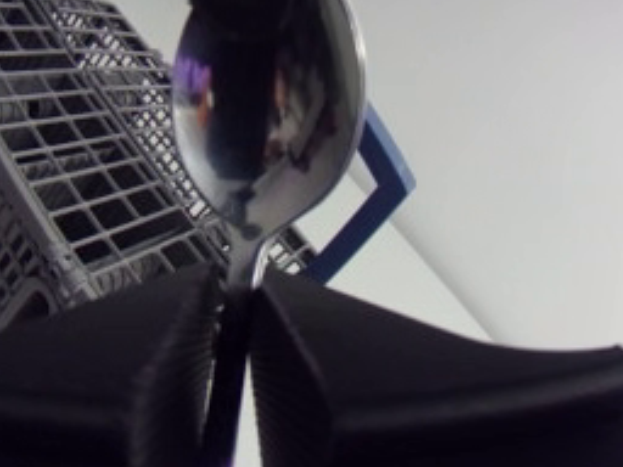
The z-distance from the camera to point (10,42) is 8.9 in.
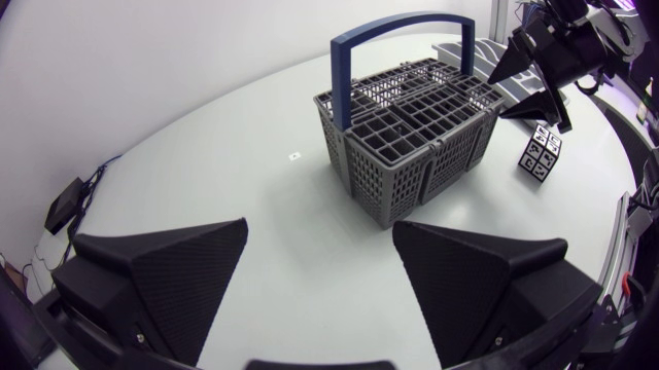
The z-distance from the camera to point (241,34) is 21.2 in.
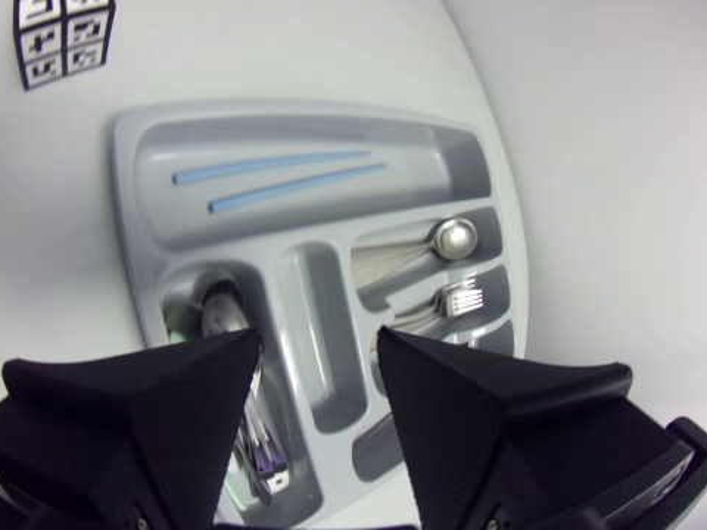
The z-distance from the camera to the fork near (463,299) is 14.0 in.
